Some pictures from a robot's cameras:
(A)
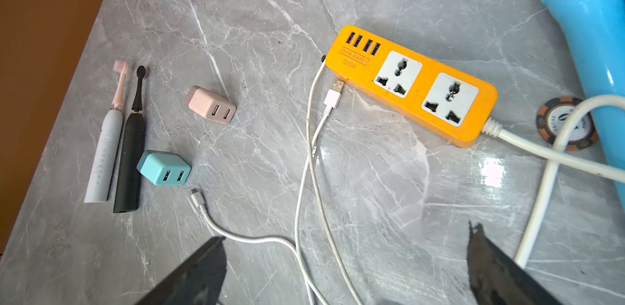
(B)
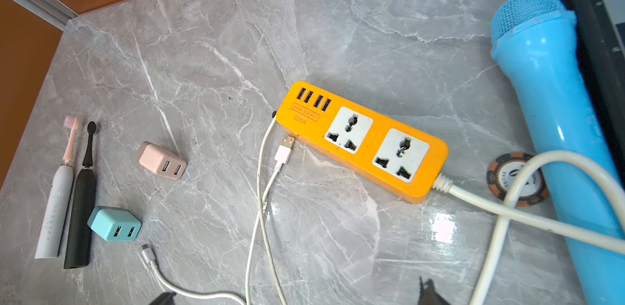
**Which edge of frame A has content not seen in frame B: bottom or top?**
bottom

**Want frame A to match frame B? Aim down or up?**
up

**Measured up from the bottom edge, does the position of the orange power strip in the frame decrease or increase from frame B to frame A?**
increase

